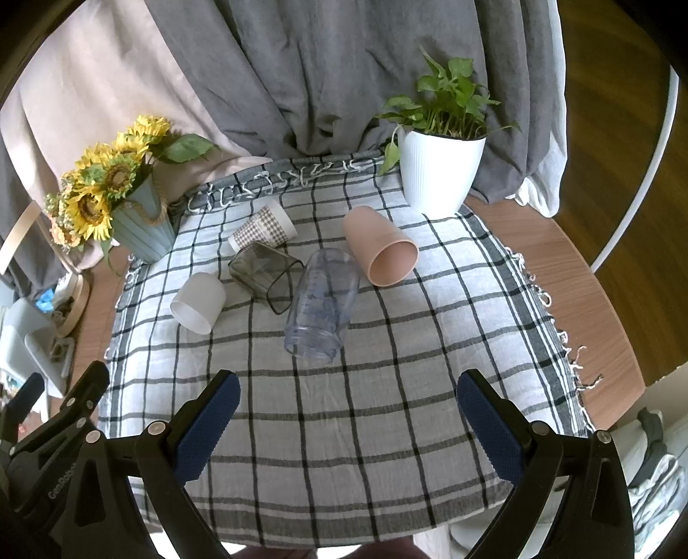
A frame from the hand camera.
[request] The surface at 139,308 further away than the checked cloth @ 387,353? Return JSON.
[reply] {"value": true}
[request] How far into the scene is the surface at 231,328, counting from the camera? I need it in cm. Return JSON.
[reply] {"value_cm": 33.8}
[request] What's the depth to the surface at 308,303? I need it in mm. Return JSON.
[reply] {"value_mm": 280}
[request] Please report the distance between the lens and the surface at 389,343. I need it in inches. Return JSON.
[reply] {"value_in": 12.2}
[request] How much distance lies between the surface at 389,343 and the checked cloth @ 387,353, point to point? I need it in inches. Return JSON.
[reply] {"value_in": 0.5}
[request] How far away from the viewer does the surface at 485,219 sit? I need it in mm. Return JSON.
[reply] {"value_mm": 431}
